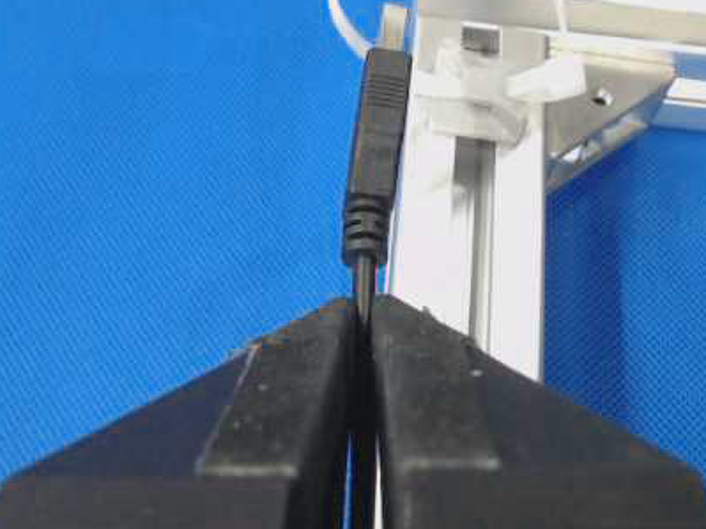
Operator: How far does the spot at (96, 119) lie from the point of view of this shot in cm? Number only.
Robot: 26.3
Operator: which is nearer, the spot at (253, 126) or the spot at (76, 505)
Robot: spot at (76, 505)
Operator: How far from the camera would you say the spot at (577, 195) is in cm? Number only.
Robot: 25.9
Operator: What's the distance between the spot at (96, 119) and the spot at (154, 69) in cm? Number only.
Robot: 1.9
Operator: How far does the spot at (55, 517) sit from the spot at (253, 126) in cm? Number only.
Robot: 18.6
